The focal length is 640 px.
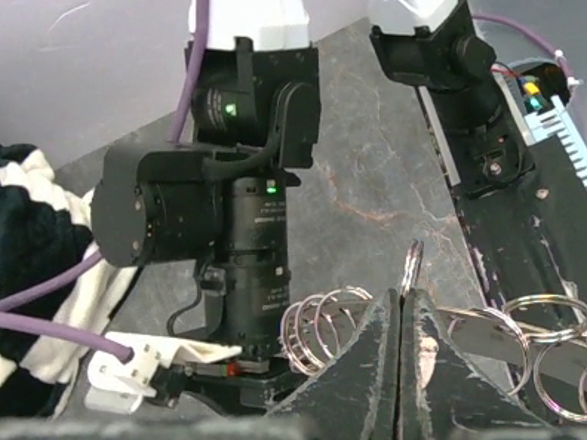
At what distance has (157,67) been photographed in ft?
3.051

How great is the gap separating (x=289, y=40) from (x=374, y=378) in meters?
0.332

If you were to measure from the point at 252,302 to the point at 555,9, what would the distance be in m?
0.495

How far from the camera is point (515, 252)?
1.722 feet

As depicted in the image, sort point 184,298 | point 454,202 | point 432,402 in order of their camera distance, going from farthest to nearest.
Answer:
point 184,298
point 454,202
point 432,402

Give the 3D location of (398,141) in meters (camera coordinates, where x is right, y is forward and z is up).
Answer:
(0.113, 0.677, 0.084)

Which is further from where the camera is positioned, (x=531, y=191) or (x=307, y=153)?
(x=531, y=191)

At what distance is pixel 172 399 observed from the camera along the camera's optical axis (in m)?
0.363

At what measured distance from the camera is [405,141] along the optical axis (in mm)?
672

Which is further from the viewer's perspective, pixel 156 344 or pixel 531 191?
pixel 531 191

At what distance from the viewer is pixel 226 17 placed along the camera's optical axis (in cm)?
38.7

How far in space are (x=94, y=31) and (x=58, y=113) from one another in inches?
5.77

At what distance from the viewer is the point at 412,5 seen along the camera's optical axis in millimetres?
492

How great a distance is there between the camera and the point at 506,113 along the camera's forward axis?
0.599m

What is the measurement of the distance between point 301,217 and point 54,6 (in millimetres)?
437

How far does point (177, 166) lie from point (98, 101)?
0.638 m

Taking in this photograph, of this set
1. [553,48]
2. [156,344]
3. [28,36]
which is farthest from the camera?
[28,36]

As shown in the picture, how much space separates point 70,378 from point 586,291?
1.714ft

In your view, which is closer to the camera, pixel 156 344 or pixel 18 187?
pixel 156 344

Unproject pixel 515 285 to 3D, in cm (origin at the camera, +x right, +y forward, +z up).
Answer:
(18.3, 50.8, -5.4)

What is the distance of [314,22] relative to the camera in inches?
34.62

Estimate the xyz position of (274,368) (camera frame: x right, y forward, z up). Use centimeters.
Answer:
(-1.0, 40.1, -9.1)

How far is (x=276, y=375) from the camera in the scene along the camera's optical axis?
390 millimetres
